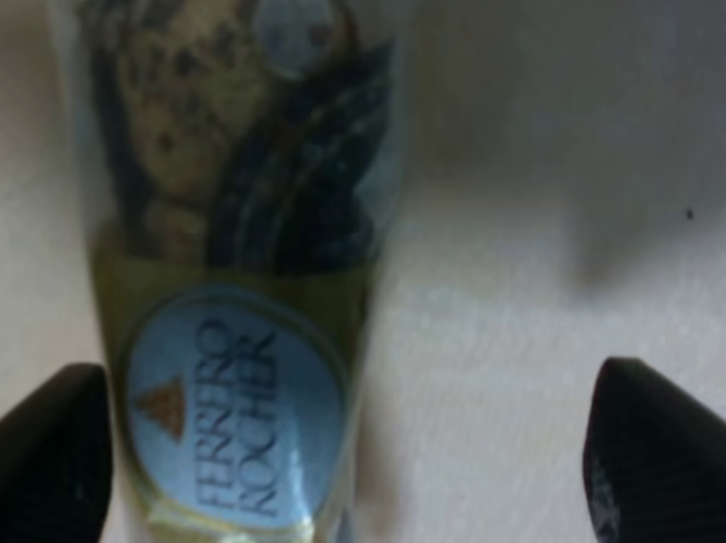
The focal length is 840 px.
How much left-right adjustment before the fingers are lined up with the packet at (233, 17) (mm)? Roughly 15 millimetres left for the packet at (233, 17).
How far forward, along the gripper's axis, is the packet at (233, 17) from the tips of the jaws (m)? Close to 0.009 metres.
